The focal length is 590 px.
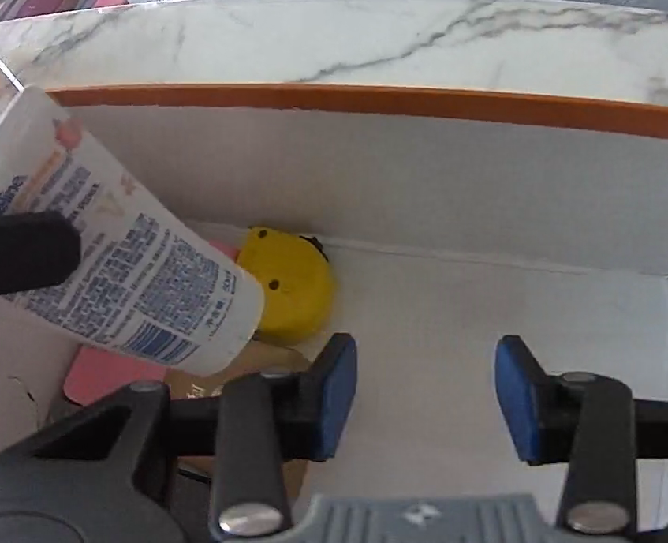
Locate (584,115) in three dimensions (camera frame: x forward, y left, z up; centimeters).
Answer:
(16.4, -7.6, 4.7)

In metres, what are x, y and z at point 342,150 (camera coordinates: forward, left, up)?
(0.219, -0.003, 0.045)

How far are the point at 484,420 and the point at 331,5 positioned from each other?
300 mm

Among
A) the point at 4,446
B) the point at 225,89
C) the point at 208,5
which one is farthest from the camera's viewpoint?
the point at 208,5

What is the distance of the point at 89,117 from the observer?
257 mm

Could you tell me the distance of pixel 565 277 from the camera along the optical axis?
0.831 ft

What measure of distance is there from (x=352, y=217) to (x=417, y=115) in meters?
0.087

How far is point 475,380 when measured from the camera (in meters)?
0.250

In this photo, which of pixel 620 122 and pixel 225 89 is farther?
pixel 225 89

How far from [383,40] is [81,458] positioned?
0.337 m

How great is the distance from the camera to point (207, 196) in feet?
0.961

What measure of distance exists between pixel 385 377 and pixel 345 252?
0.221 ft

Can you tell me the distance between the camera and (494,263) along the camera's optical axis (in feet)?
0.874

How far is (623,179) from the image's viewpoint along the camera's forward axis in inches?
7.18

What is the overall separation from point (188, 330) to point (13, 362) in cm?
12.9

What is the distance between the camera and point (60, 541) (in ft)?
0.185

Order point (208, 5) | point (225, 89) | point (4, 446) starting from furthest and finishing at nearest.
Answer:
point (208, 5) > point (4, 446) > point (225, 89)

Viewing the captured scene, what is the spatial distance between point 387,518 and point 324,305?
215 millimetres

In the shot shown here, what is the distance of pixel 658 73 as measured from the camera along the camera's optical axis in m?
0.289

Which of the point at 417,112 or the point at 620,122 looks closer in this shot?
the point at 620,122

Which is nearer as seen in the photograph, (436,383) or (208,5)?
(436,383)

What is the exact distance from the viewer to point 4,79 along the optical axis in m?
0.491

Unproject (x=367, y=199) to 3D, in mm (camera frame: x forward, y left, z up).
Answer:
(247, -14, 30)
